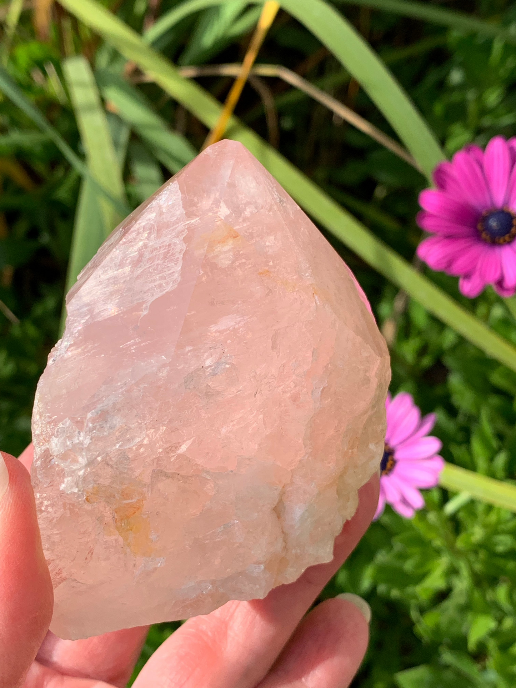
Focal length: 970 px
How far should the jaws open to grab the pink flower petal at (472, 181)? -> 0.8 cm
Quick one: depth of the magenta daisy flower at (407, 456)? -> 35.6 cm
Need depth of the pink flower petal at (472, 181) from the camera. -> 34.1 cm
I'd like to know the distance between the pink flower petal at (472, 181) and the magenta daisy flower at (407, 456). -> 10.2 cm
